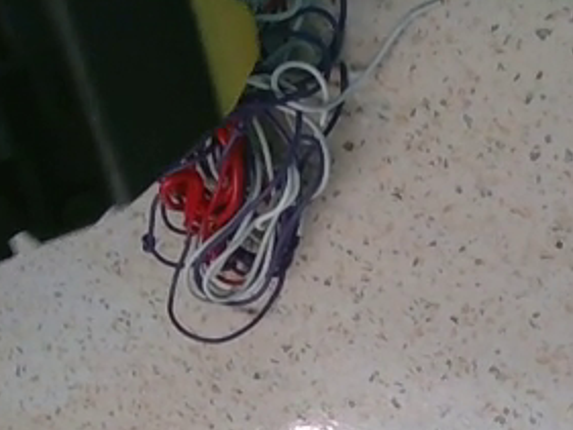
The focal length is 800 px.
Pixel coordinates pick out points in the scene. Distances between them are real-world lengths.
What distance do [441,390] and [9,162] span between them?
14.6cm

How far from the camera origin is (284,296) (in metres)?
0.284

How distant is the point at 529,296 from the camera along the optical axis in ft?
0.772

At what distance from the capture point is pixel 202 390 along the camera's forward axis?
1.006ft

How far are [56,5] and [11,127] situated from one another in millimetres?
30

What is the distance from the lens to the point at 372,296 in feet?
0.868

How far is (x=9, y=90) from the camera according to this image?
190 mm

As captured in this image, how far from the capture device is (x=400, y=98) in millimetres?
257

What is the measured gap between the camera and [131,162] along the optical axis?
0.201 meters

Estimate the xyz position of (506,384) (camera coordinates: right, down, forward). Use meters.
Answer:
(0.068, 0.052, 0.239)

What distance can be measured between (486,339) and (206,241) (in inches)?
4.12

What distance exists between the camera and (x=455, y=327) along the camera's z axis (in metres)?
0.248

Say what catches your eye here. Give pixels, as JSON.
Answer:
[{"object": "cables", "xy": [257, 190]}]

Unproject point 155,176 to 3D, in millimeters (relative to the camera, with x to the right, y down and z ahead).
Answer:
(-33, -9, 205)

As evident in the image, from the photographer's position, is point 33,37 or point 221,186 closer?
point 33,37

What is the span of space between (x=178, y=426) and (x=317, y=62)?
0.151m

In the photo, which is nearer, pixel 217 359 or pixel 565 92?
pixel 565 92
